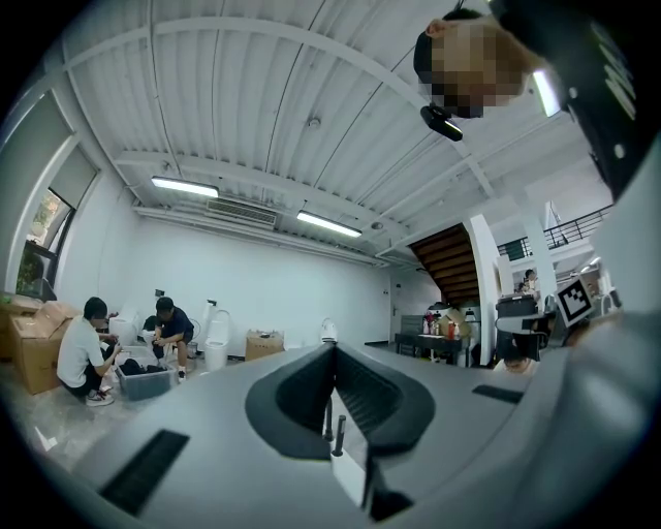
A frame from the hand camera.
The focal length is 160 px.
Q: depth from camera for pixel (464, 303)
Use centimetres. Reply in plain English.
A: Pixel (464, 303) appears at a camera distance of 254.0 centimetres.
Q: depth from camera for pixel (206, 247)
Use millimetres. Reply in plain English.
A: The estimated depth of pixel (206, 247) from the camera is 2715 millimetres.
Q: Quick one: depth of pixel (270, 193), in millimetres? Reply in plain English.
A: The distance from the camera to pixel (270, 193) is 2339 millimetres.
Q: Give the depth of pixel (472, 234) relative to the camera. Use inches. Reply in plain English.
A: The z-distance from the camera to pixel (472, 234) is 76.9 inches.
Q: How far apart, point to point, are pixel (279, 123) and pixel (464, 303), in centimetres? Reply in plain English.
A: Pixel (279, 123) and pixel (464, 303) sit about 413.5 centimetres from each other.
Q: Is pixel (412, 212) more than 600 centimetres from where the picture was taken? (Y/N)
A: N
